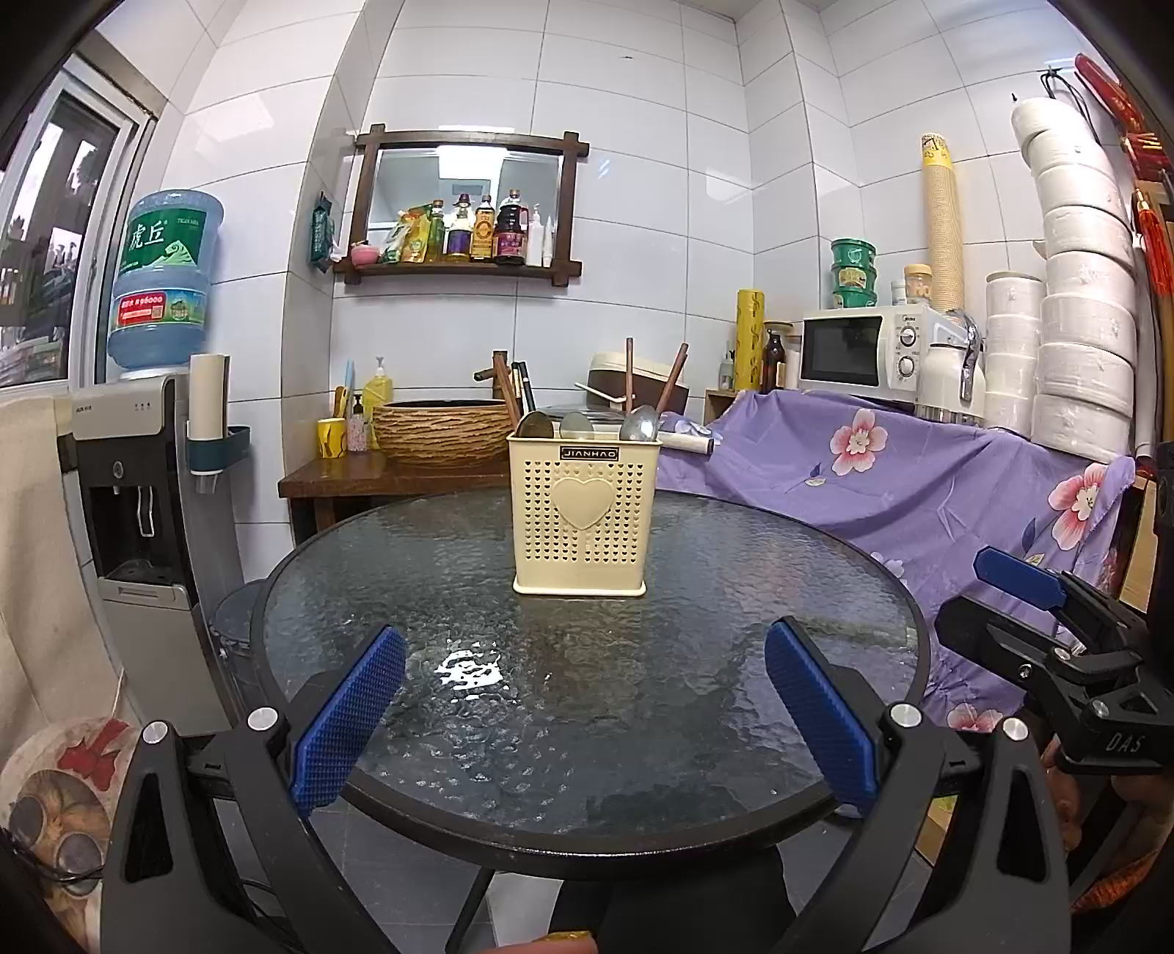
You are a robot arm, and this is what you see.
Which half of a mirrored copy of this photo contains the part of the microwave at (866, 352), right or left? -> left
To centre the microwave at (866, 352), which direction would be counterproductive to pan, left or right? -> left
